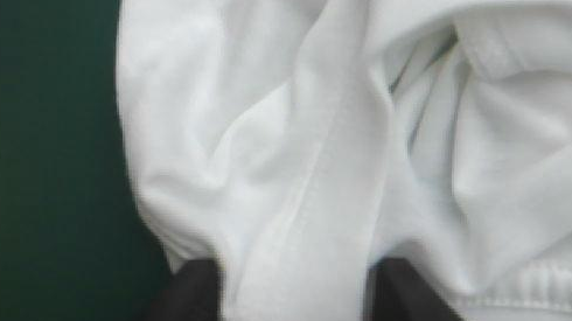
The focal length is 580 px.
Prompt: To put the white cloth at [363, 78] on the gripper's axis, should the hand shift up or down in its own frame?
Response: It's up in the gripper's frame.

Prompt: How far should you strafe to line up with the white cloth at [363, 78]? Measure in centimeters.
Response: Just about 1.2 cm to the right.

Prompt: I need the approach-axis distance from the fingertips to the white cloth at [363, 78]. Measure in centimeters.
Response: Estimated 1.0 cm.

